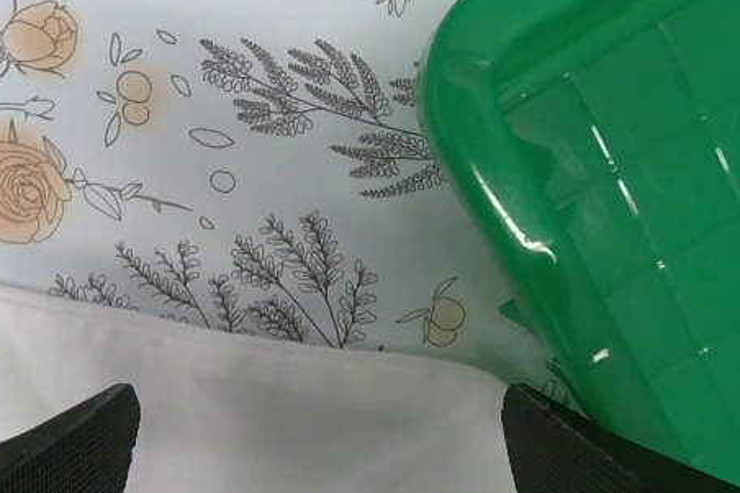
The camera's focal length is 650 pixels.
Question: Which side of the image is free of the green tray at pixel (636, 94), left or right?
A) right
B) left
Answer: B

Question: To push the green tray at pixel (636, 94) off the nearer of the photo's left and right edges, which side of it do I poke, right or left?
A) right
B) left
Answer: B

